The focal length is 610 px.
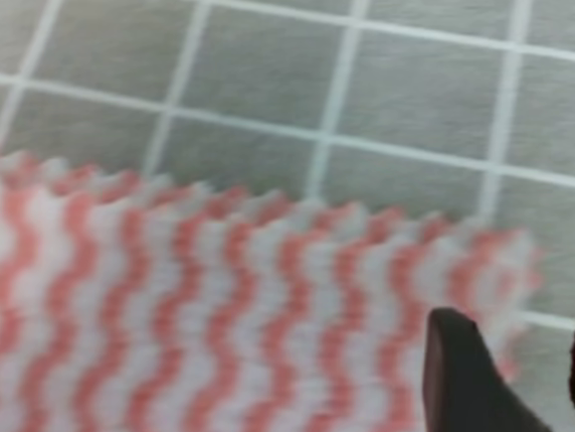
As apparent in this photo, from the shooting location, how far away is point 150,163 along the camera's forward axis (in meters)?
0.18

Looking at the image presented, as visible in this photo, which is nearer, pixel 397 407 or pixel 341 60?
pixel 397 407

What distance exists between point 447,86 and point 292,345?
92 mm

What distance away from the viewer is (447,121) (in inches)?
7.29

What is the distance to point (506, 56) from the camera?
19.1cm

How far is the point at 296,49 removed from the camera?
196 millimetres

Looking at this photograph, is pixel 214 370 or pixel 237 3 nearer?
pixel 214 370

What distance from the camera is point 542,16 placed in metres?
0.20

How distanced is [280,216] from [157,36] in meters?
0.07

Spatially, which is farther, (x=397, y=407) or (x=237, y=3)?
(x=237, y=3)

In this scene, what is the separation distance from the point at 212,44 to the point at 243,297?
0.275 feet

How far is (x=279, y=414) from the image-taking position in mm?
160

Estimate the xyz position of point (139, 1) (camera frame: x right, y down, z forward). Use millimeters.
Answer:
(-50, -72, 207)

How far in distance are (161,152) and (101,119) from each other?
0.075ft

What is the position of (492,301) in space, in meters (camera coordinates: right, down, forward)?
(0.056, 0.023, 0.167)

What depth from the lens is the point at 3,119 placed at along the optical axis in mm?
193

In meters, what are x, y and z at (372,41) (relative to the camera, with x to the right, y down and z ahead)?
(0.027, -0.055, 0.196)

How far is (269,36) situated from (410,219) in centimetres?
7.5

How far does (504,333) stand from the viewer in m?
0.17

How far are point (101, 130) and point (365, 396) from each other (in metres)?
0.11

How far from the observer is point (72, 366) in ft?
0.54
